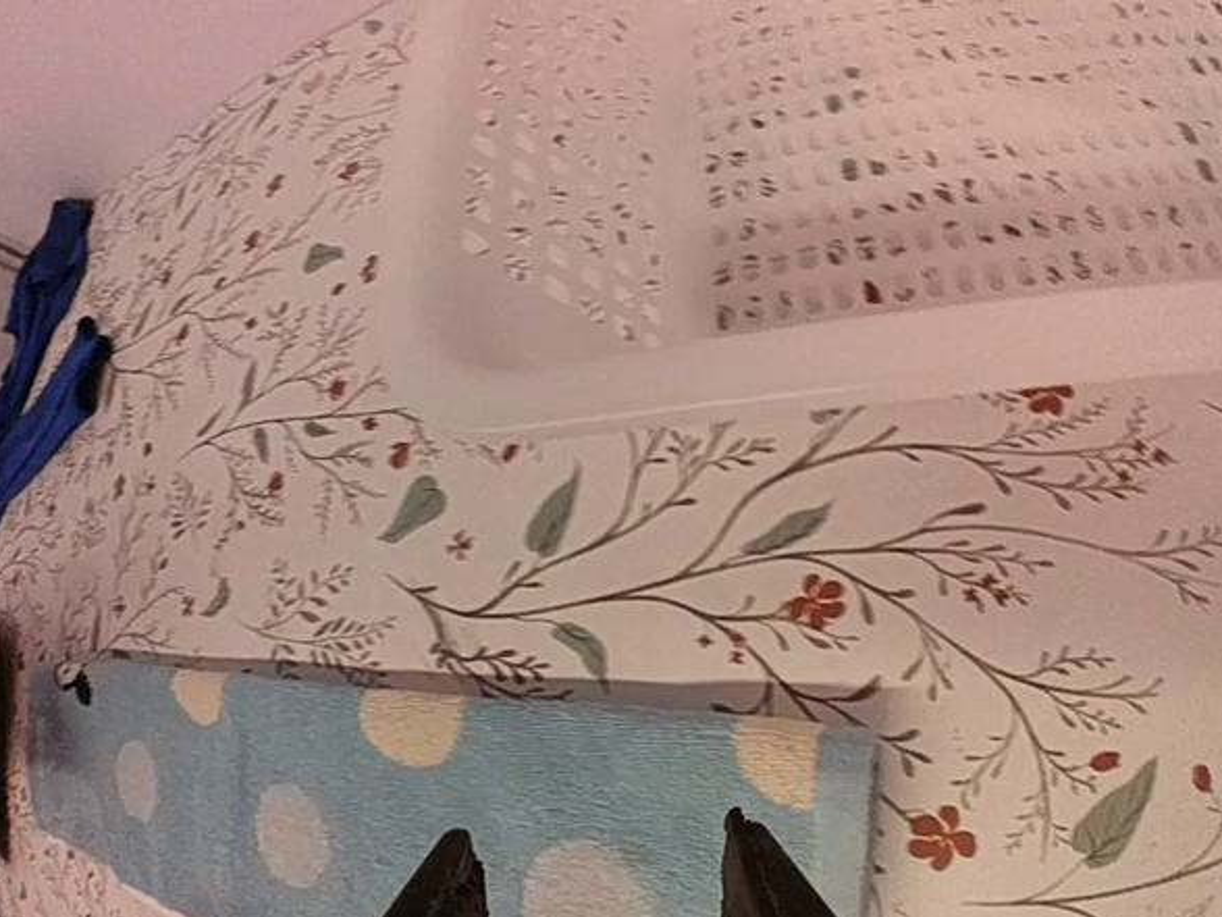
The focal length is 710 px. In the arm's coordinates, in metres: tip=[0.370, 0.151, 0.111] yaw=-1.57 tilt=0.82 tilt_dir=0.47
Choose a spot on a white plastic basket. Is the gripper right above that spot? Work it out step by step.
White plastic basket: pixel (707, 206)
Spot straight below the gripper: (758, 773)
Offset right in the picture ~ -0.004 m
Offset up in the picture ~ 0.185 m
Picture right, in the arm's axes = (cos(yaw), sin(yaw)) = (cos(-1.57), sin(-1.57)) = (0.001, -1.000)
Picture up, in the arm's axes = (-sin(yaw), cos(yaw)) = (1.000, 0.001)
Move = offset right * picture right + offset up * picture up = -0.004 * (0.001, -1.000) + 0.185 * (1.000, 0.001) = (0.185, 0.004) m
Goal = tip + move = (0.370, 0.151) + (0.185, 0.004) = (0.555, 0.155) m
Distance to move = sqrt(0.185**2 + 0.004**2) = 0.185 m
Lined up (within 0.02 m)? 0.185 >= 0.02, so no
